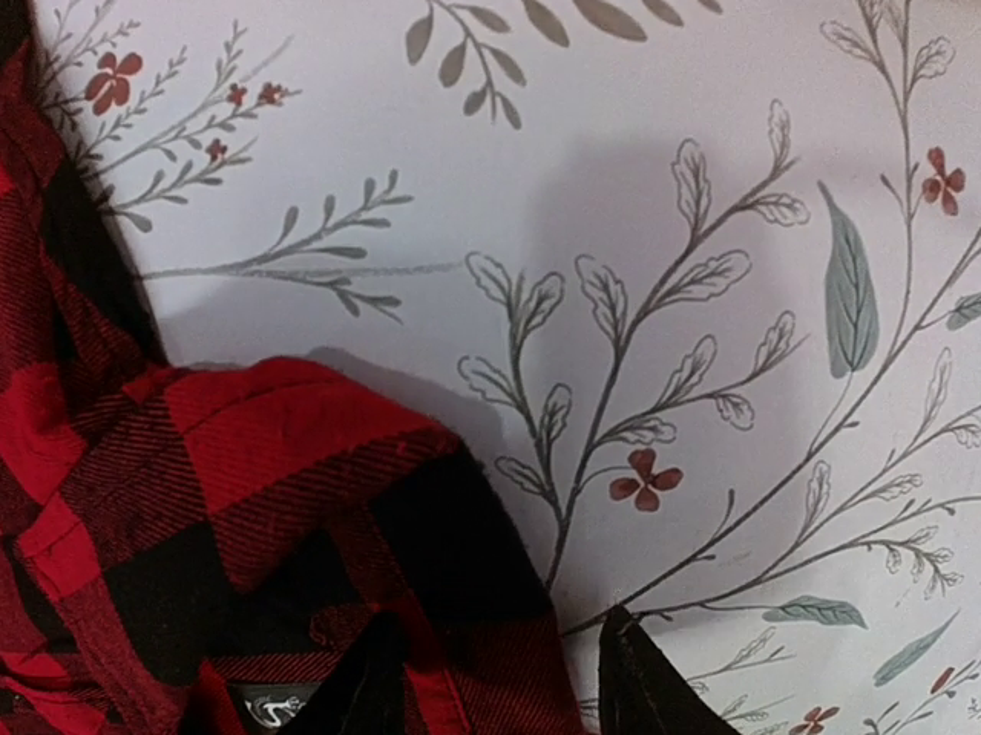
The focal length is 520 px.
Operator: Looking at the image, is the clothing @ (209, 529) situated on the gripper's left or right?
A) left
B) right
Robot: A) left
